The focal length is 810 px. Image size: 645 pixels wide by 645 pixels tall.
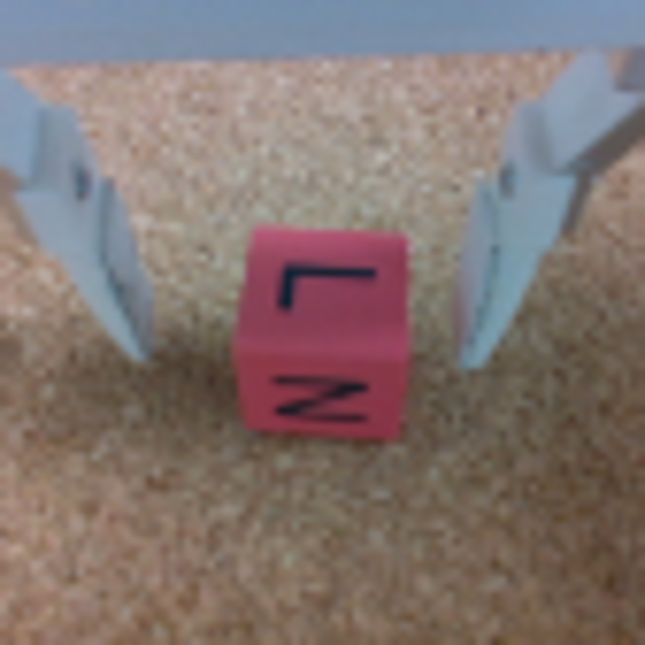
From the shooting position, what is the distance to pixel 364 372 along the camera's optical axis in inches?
6.34

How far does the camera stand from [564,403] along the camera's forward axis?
0.190m

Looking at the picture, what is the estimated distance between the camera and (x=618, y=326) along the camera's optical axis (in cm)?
20.5

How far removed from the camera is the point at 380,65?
0.270m

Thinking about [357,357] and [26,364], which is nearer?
[357,357]

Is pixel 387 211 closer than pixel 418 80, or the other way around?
pixel 387 211

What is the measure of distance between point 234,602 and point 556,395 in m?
0.088

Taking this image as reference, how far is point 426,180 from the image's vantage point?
236 millimetres

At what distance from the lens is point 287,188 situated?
9.17 inches

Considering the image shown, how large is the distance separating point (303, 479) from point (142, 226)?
0.089 meters

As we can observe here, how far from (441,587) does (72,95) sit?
187 millimetres

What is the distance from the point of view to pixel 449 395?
191 mm

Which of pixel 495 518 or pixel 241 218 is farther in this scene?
pixel 241 218

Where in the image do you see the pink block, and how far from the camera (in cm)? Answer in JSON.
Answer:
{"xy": [318, 341], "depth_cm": 15.8}

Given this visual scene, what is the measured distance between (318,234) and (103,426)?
0.066m

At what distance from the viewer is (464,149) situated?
245mm

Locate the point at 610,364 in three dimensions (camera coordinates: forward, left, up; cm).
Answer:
(19.7, -6.8, -1.0)

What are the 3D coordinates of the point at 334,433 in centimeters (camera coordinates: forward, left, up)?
(18.2, -0.1, -2.5)
